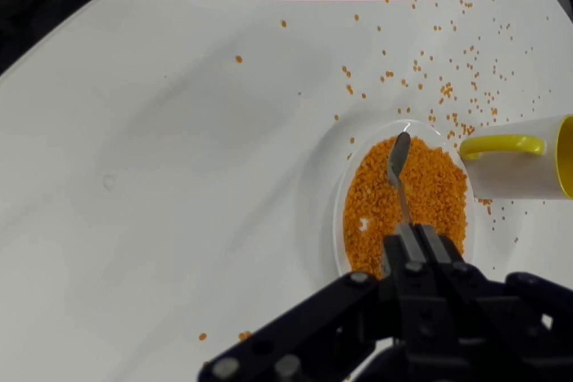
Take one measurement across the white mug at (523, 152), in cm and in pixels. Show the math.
Physical span: about 7.6 cm
Edge pixels: (519, 122), (531, 199)
Span in the image = sqrt((531 - 519)^2 + (199 - 122)^2) = 78 px
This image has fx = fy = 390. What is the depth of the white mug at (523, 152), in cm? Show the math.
Depth = focal length * physical span / span in the image = 390 * 7.6 / 78 = 38.0 cm
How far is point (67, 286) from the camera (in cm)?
19.4
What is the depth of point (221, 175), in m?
0.245
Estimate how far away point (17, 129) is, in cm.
18.3
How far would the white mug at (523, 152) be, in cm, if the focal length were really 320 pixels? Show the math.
Depth = focal length * physical span / span in the image = 320 * 7.6 / 78 = 31.2 cm
